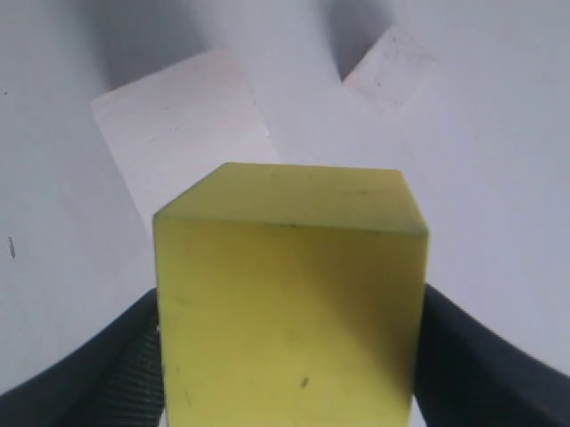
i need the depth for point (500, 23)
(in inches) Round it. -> Maybe 13 inches.
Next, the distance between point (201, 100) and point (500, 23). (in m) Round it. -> Straight line: 0.25 metres.
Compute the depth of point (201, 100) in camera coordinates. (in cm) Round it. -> 23 centimetres.
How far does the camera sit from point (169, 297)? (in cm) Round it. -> 10 centimetres.
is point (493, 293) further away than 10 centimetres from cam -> yes
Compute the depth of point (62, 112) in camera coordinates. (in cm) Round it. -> Looks like 30 centimetres.
